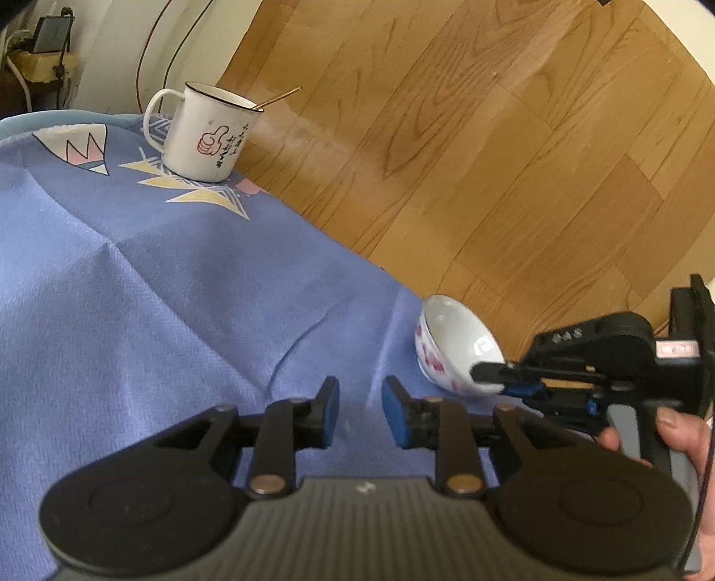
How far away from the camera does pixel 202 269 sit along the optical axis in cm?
19.0

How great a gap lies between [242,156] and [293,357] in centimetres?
29.8

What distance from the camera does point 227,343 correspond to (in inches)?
6.50

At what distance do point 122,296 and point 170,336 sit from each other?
0.113 feet

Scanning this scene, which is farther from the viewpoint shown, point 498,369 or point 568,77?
point 568,77

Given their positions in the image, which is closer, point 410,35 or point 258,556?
point 258,556

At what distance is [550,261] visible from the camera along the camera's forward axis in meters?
0.378

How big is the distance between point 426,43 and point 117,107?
0.444 metres

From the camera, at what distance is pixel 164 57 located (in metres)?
0.331

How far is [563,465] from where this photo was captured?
0.059 meters

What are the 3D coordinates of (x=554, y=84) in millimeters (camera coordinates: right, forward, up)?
(221, 277, 261)

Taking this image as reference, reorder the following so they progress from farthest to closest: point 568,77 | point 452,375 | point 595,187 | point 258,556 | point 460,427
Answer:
point 595,187 → point 568,77 → point 452,375 → point 460,427 → point 258,556

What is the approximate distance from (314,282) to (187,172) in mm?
169

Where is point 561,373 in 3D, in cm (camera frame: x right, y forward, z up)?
(13.6, 20.0, -4.6)

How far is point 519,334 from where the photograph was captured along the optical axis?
413 mm

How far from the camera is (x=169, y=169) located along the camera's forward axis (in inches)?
10.26

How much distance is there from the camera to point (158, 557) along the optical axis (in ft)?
0.111

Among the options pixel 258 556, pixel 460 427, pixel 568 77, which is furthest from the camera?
pixel 568 77

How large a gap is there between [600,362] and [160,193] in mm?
344

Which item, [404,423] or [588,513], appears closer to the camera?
[588,513]

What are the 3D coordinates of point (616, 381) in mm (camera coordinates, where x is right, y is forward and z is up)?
(174, 179, -51)

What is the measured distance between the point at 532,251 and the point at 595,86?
23.9 centimetres

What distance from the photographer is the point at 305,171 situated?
380mm
